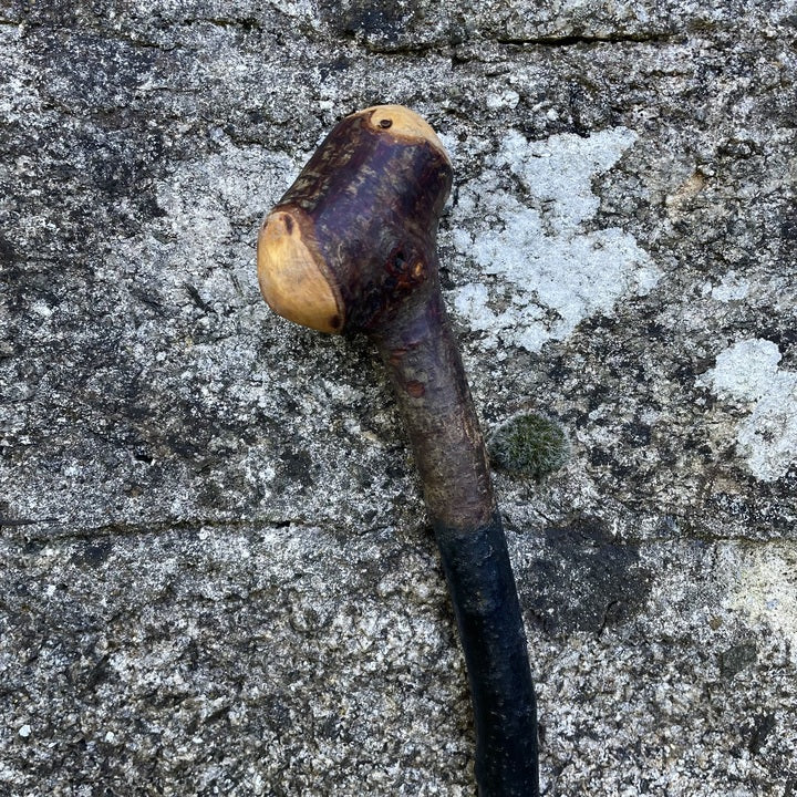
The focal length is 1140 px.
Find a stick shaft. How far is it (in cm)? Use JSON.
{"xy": [467, 542], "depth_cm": 47.5}
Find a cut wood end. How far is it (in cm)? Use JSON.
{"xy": [295, 276], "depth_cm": 43.2}
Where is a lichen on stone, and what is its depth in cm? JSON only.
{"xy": [529, 446], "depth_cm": 50.9}
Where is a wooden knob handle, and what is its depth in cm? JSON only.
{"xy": [358, 225], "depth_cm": 43.7}
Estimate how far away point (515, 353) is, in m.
0.521
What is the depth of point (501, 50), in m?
0.519
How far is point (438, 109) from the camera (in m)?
0.517
